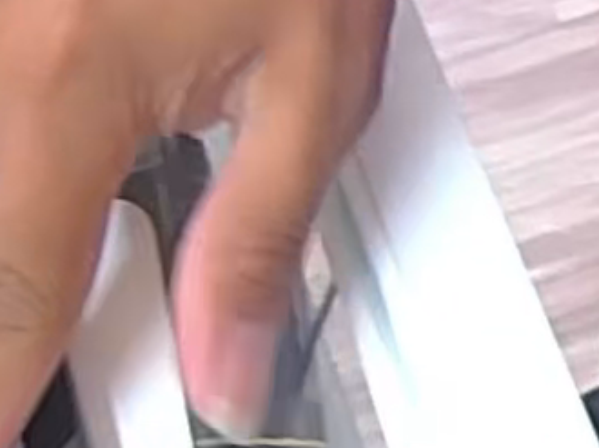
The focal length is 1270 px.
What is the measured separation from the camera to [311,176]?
235mm

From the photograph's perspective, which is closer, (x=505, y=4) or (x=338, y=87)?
(x=338, y=87)

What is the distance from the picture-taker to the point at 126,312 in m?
0.265

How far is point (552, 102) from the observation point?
4.769 feet

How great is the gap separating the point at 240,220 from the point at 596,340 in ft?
3.838

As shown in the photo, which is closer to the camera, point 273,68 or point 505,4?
point 273,68

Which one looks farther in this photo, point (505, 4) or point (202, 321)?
point (505, 4)

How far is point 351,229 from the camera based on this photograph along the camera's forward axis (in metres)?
0.269

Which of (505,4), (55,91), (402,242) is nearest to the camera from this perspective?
(55,91)

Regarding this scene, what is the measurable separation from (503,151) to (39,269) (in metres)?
1.242

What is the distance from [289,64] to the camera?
0.233 metres

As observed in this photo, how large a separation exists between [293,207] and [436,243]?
0.149 feet

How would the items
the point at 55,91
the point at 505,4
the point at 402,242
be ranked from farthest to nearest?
the point at 505,4
the point at 402,242
the point at 55,91

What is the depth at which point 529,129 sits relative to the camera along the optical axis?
1.444 metres

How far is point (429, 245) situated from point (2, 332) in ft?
0.295

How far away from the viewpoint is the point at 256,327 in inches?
9.26

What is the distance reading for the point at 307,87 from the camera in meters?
0.233

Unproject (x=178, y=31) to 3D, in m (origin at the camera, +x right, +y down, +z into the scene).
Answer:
(-0.022, -0.034, 0.228)

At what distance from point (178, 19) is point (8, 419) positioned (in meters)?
0.079

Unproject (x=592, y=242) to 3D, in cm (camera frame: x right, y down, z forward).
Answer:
(32.5, 2.0, 140.1)

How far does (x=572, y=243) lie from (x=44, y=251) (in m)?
1.221

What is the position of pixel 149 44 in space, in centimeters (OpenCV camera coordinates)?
(-2.7, -3.2, 22.7)

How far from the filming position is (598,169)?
56.21 inches
